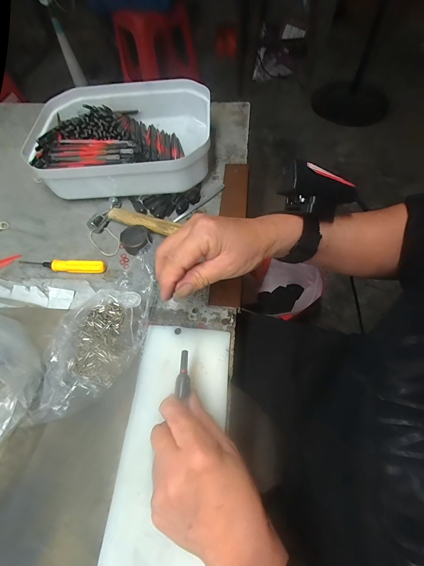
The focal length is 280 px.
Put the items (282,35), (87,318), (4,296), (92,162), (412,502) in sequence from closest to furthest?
(412,502) → (87,318) → (4,296) → (92,162) → (282,35)

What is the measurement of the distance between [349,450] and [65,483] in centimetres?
24.7

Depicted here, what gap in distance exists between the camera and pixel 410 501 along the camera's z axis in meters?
0.167

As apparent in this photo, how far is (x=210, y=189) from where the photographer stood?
444 millimetres

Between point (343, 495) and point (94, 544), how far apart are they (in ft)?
0.678

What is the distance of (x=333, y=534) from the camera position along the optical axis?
0.706ft

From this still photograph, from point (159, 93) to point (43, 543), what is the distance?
608 millimetres

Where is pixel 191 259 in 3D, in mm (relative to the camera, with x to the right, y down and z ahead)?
(-17, -20, 234)

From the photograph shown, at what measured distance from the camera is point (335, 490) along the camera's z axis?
22.6cm

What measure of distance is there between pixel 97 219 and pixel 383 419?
0.397 metres

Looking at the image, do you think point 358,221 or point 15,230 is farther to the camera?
point 15,230

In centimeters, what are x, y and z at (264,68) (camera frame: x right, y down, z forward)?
(37.1, -151.5, 200.8)

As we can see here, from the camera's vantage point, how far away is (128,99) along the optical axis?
0.500m

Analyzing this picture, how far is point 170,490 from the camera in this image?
0.187 metres

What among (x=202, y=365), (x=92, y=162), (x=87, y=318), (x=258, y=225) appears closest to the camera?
(x=258, y=225)

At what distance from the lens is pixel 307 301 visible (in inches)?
37.09

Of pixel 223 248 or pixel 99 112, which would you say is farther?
pixel 99 112

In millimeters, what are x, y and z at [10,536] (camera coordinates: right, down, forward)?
(-171, 215, 241)

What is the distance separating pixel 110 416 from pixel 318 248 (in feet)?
0.869

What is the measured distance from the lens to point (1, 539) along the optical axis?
0.241 m

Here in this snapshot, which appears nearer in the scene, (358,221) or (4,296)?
(358,221)

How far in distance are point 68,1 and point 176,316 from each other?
7.734ft

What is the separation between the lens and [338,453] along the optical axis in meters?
0.237
